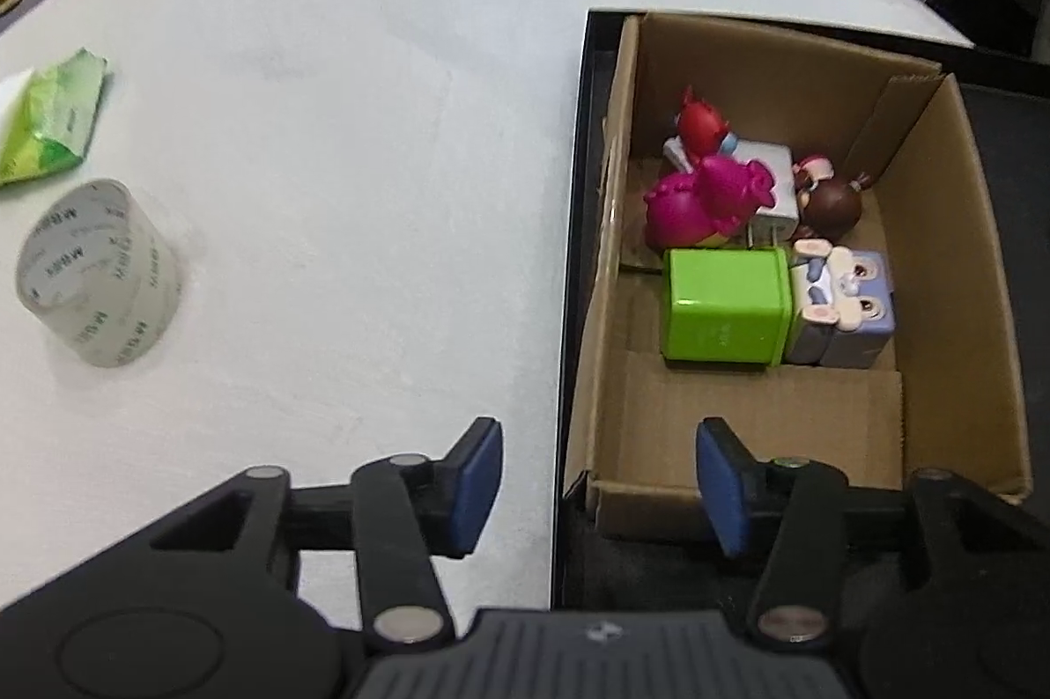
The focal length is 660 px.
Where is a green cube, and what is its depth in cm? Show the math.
Pixel: (728, 306)
Endpoints: (664, 303), (792, 307)
Size in the image = sqrt((792 - 664)^2 + (307 - 303)^2) = 128 px
Actual size ≈ 5.2 cm
Depth = focal length * actual size / size in the image = 660 * 5.2 / 128 = 26.8 cm
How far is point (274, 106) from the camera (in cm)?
36.5
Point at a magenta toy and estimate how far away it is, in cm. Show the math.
Pixel: (704, 208)
Endpoints: (645, 235), (769, 171)
Size in the image = sqrt((769 - 645)^2 + (235 - 171)^2) = 140 px
Actual size ≈ 6.1 cm
Depth = focal length * actual size / size in the image = 660 * 6.1 / 140 = 28.8 cm
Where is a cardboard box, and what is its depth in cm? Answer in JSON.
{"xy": [943, 398], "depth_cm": 24.3}
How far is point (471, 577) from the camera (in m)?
0.243
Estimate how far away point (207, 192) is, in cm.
33.2
